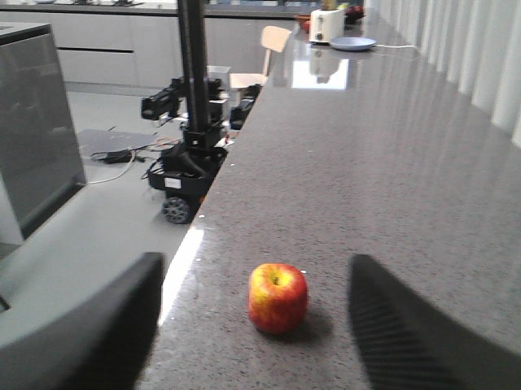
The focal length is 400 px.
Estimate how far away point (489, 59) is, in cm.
114.2
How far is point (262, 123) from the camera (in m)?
1.084
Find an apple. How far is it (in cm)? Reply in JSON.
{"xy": [278, 294], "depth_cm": 42.5}
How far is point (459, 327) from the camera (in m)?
0.086
